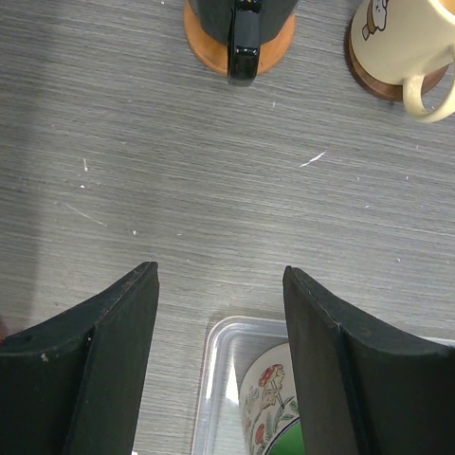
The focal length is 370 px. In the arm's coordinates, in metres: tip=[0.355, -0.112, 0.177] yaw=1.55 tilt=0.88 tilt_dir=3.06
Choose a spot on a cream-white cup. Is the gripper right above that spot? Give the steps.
Cream-white cup: pixel (405, 40)
Where the gripper would land: (207, 249)
Offset right in the image ≈ 0.125 m
Offset up in the image ≈ 0.142 m
Image right, in the arm's axes = (cos(yaw), sin(yaw)) = (cos(1.55), sin(1.55)) = (0.021, 1.000)
Image up, in the arm's axes = (-sin(yaw), cos(yaw)) = (-1.000, 0.021)
Move = offset right × image right + offset up × image up = 0.125 × (0.021, 1.000) + 0.142 × (-1.000, 0.021) = (-0.139, 0.128) m
Goal = tip + move = (0.355, -0.112) + (-0.139, 0.128) = (0.216, 0.016) m
Length of the move = √((-0.139)² + 0.128²) = 0.189 m
Lined up (within 0.02 m)? 0.189 ≥ 0.02, so no
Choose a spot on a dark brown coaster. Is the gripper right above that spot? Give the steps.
Dark brown coaster: pixel (390, 92)
Where the gripper would land: (207, 249)
Offset right in the image ≈ 0.147 m
Offset up in the image ≈ 0.130 m
Image right, in the arm's axes = (cos(yaw), sin(yaw)) = (cos(1.55), sin(1.55)) = (0.021, 1.000)
Image up, in the arm's axes = (-sin(yaw), cos(yaw)) = (-1.000, 0.021)
Move = offset right × image right + offset up × image up = 0.147 × (0.021, 1.000) + 0.130 × (-1.000, 0.021) = (-0.127, 0.150) m
Goal = tip + move = (0.355, -0.112) + (-0.127, 0.150) = (0.228, 0.038) m
Length of the move = √((-0.127)² + 0.150²) = 0.197 m
Lined up (within 0.02 m)? 0.197 ≥ 0.02, so no
